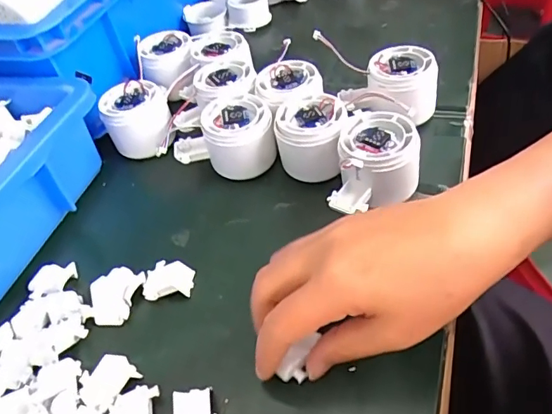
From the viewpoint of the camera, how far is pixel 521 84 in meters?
0.898

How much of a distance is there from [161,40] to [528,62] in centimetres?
68.6

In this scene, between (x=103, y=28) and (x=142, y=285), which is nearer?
(x=142, y=285)

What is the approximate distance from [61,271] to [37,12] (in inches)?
8.22

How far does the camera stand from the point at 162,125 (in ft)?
1.446

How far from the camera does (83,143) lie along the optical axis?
1.381 feet

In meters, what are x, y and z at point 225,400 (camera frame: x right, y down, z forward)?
(-0.030, 0.114, 0.287)

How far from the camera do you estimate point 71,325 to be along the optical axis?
329 millimetres

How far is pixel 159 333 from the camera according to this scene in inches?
12.91

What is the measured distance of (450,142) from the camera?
0.400m

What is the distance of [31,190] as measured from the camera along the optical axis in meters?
0.360

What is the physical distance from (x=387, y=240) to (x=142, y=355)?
179mm

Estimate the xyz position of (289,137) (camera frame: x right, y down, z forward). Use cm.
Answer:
(1.0, -5.2, 36.9)

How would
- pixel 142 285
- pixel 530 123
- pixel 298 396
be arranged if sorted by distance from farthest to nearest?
1. pixel 530 123
2. pixel 142 285
3. pixel 298 396

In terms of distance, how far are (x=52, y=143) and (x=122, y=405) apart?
0.193 m

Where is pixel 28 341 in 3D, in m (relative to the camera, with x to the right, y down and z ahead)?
(-0.163, 0.089, 0.328)

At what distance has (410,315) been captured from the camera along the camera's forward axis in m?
0.232

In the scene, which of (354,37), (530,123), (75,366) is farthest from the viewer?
(530,123)

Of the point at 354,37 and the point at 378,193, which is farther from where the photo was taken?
the point at 354,37

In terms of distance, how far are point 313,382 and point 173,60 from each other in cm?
33.8

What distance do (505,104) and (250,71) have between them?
0.691m

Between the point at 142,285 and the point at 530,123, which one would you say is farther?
the point at 530,123

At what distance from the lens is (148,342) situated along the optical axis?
324mm
